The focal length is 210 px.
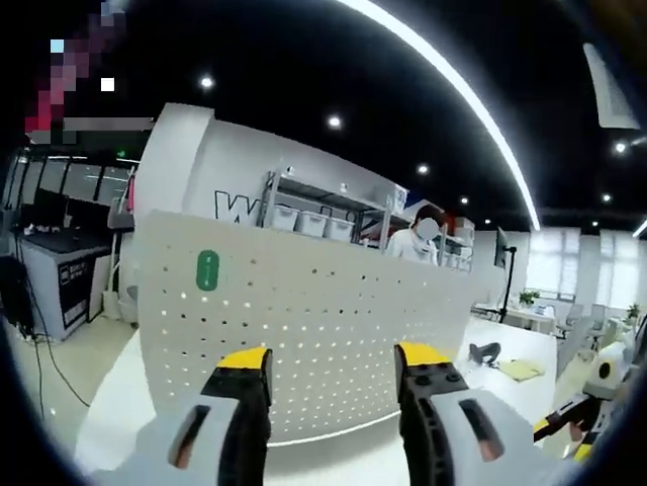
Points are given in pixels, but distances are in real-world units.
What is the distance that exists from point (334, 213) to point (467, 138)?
230.2 cm

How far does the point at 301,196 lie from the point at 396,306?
8.449 feet

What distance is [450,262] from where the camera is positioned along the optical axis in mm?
3707

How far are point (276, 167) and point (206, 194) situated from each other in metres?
0.987

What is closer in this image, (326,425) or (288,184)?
(326,425)

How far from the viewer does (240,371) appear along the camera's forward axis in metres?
0.080

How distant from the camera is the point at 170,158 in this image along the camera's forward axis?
5.728 ft

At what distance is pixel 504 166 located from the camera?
246.7 cm

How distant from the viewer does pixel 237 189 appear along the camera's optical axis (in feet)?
7.964

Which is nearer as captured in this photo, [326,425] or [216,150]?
[326,425]

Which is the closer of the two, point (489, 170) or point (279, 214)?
point (279, 214)

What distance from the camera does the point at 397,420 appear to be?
1.189ft

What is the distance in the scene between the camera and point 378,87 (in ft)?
6.010

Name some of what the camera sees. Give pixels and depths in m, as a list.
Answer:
- person (414, 238): 1.544 m
- white perforated mounting plate (334, 305): 0.286 m
- green hook (207, 270): 0.210 m

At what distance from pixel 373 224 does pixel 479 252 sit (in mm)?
3382

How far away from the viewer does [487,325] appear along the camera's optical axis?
130.6 centimetres

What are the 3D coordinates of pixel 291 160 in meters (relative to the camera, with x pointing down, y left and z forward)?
(-1.205, 0.519, 2.750)

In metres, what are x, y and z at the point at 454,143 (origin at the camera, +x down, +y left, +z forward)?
(-1.524, -1.827, 2.455)
